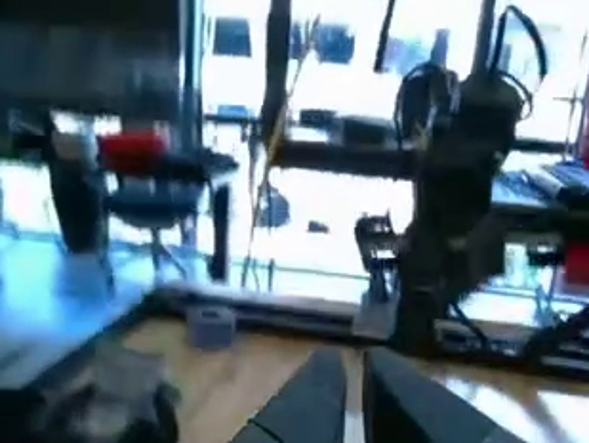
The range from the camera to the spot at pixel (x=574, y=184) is 1.13 meters.
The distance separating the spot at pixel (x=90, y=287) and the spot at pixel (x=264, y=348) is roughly 2.67 meters.
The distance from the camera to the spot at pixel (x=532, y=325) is 0.84 meters.
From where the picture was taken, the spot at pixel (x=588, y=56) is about 3.06 meters away.
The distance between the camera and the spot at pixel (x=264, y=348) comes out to 0.80 meters.
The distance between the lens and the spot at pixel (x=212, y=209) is 2.77 meters.
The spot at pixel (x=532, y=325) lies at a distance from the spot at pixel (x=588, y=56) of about 2.65 meters.
